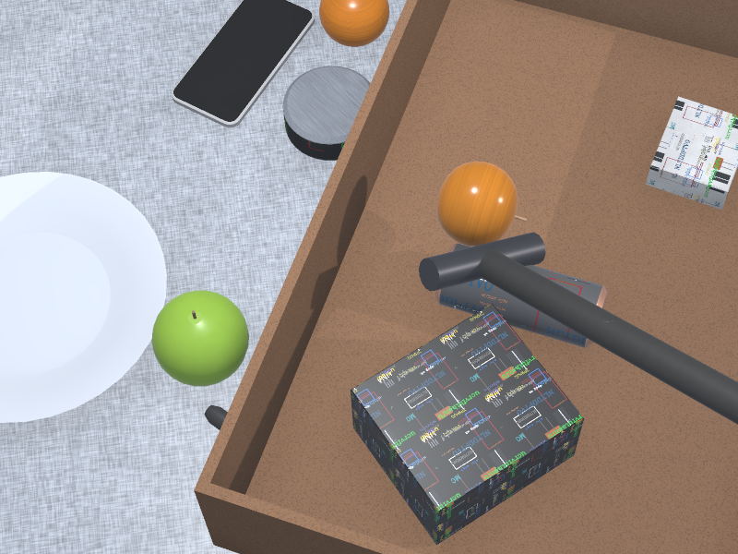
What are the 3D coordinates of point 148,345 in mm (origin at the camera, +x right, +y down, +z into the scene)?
(-185, 58, 1208)

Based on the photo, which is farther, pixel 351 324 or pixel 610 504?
pixel 351 324

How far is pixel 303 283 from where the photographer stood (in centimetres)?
112.0

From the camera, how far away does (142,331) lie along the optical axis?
119.3 centimetres

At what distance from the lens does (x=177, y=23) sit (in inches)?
54.08

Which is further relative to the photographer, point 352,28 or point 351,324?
point 352,28

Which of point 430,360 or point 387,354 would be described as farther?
point 387,354

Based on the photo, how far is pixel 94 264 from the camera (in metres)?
1.243

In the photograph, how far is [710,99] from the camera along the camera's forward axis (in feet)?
4.311

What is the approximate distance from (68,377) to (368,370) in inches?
9.72

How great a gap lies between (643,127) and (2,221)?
576mm

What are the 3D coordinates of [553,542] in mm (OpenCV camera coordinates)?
(143, 205, 1115)

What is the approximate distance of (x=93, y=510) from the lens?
1.139 meters

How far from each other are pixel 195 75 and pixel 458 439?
0.461 m

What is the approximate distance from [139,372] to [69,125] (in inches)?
10.40

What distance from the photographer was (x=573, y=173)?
1279 mm

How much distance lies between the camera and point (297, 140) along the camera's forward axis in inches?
50.50
